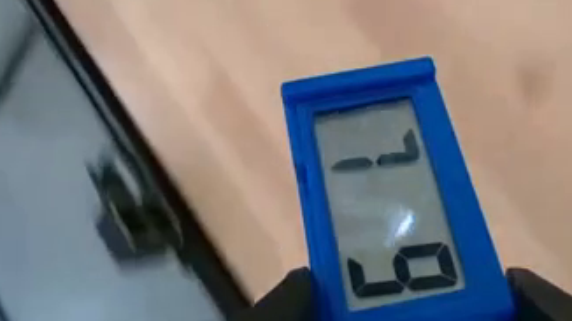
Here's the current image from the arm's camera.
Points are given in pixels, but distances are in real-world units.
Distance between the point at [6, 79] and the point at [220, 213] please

29.6 cm

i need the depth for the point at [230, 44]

42.1 cm

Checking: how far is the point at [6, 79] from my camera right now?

59.3 cm

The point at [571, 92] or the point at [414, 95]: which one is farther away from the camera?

The point at [571, 92]

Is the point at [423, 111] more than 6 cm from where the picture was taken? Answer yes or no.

Yes

